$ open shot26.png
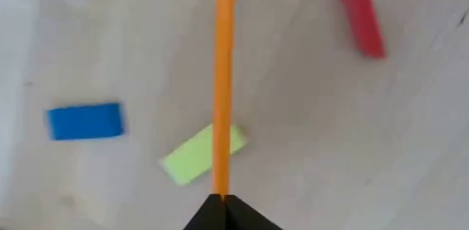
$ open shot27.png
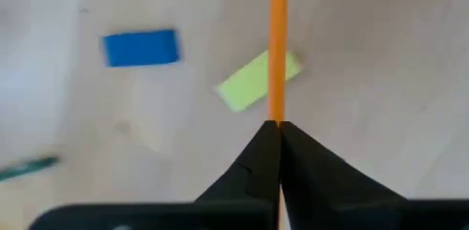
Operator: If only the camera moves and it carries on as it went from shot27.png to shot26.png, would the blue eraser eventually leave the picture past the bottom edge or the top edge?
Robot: The bottom edge
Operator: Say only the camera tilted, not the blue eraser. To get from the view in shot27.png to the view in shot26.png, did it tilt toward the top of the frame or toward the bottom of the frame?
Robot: Toward the top of the frame
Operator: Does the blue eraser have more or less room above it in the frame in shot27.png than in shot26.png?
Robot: Less
